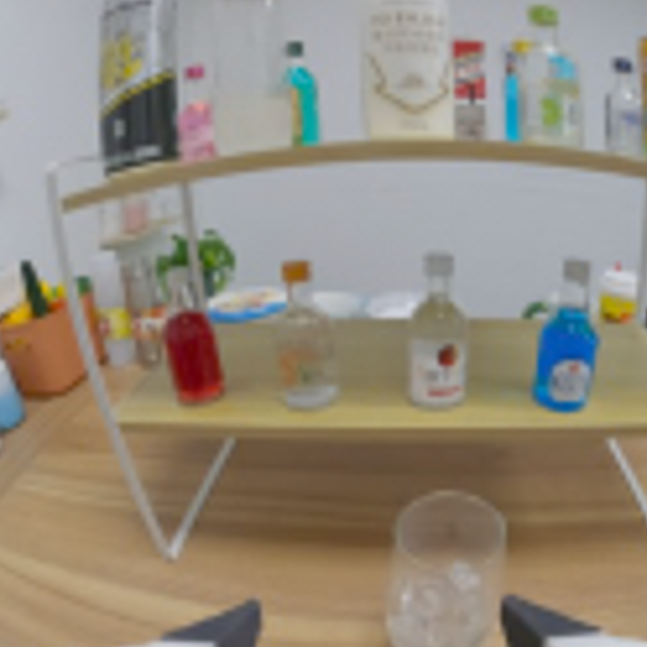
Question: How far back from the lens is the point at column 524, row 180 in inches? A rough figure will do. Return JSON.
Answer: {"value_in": 73}

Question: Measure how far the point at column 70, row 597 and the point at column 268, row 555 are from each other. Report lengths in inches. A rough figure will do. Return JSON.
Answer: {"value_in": 8}

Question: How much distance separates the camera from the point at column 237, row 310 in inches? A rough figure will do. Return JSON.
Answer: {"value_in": 28}

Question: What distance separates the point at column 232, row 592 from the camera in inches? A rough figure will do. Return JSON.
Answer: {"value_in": 13}

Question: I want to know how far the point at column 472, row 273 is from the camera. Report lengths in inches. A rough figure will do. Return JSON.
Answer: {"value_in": 81}

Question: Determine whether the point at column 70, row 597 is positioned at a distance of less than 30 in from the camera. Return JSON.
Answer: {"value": true}

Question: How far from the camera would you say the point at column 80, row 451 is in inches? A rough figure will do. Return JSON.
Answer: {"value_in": 22}

